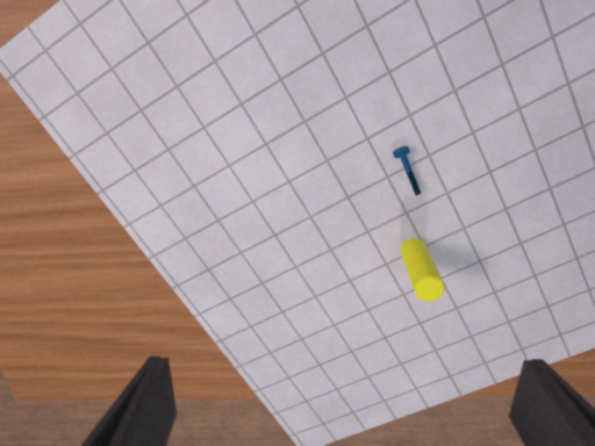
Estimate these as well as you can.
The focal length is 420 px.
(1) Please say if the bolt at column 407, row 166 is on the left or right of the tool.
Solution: right
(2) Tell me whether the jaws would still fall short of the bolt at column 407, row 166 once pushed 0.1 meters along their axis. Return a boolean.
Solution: true
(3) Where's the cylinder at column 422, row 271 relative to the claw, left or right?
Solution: right
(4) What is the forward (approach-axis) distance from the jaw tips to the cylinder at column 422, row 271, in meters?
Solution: around 0.179 meters
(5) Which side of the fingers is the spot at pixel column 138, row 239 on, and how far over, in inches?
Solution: left 5.8 inches
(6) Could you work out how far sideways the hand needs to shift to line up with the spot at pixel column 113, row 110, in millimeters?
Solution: left 150 millimeters
